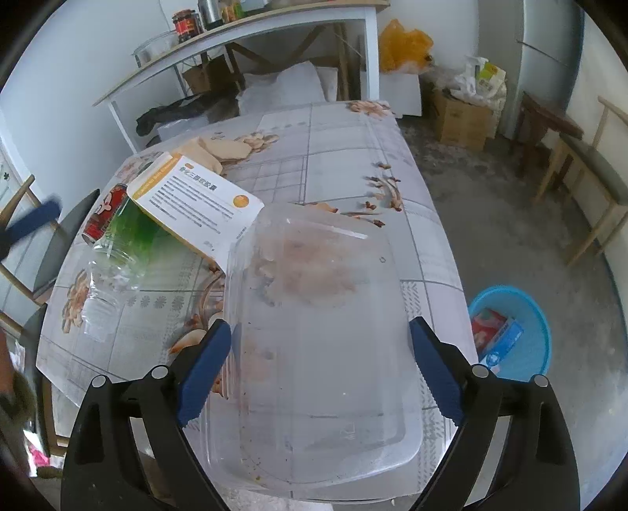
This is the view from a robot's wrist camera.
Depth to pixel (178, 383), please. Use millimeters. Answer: 65 millimeters.
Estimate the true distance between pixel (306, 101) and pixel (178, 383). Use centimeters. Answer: 131.0 centimeters.
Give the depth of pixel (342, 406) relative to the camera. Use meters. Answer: 0.129 meters.
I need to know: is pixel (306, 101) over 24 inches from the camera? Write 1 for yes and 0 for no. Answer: 1
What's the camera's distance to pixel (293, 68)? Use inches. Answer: 37.9 inches.
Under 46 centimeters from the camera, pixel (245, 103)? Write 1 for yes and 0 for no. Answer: 0
